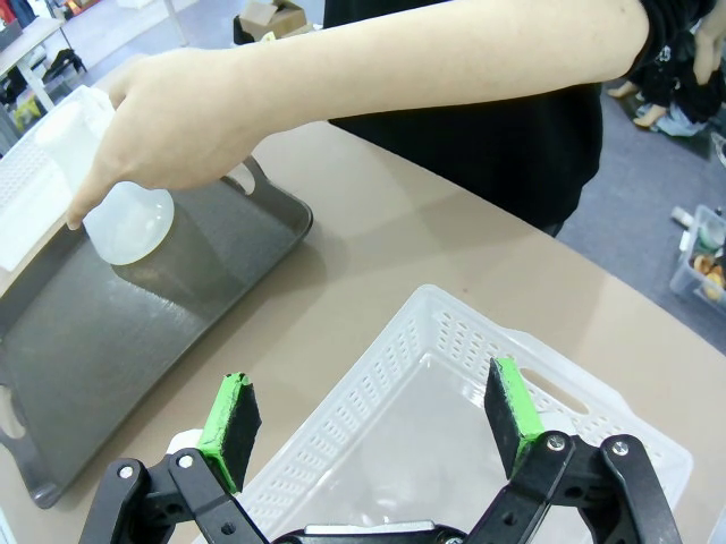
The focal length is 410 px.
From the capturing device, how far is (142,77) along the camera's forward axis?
0.628ft

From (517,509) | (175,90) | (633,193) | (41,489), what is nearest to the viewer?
(517,509)

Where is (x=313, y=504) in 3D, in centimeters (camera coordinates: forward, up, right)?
(27.0, -16.6, -4.1)

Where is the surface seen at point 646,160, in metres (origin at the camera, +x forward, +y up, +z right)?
(1.583, 0.568, 1.314)

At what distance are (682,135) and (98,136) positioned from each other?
240.4 cm

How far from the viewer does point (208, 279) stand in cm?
39.0

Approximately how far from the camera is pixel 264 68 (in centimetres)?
19.6

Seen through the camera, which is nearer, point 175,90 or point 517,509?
point 517,509

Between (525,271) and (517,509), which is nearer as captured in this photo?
(517,509)

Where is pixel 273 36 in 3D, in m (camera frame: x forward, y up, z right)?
(1.743, 1.197, -0.466)

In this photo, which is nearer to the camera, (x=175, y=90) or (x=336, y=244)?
(x=175, y=90)

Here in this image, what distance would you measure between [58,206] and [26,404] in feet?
0.951

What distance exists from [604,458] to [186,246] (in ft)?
1.408

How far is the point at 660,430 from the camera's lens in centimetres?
26.0

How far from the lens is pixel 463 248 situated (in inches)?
14.85

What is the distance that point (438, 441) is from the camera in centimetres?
28.6

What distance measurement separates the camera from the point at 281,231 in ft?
1.339

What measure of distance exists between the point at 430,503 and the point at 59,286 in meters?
0.480

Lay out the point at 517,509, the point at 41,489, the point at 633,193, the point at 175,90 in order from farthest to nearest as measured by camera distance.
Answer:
the point at 633,193 > the point at 41,489 > the point at 175,90 > the point at 517,509

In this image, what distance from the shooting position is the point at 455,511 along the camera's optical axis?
0.840ft

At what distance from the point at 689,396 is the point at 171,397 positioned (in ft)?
1.503

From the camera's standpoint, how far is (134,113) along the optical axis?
0.193m

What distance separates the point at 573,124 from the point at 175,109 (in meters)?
0.376
